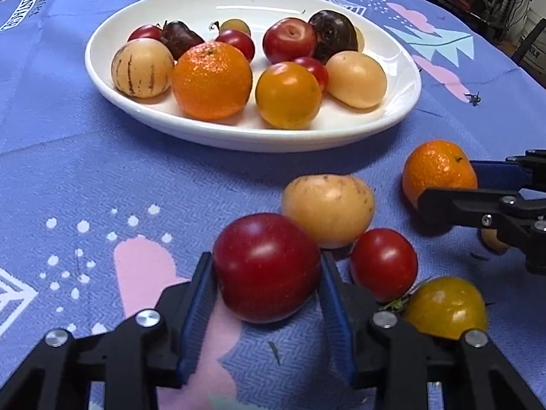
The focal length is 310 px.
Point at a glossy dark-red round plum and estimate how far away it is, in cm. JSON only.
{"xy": [266, 266], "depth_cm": 9.7}
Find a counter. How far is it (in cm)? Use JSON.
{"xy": [9, 172], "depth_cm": 14.5}
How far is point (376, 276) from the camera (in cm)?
11.9
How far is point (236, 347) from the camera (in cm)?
11.1
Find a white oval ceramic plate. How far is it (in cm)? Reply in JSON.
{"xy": [403, 109], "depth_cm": 16.7}
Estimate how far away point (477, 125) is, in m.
0.236
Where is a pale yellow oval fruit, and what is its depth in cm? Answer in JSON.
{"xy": [328, 209], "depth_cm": 12.4}
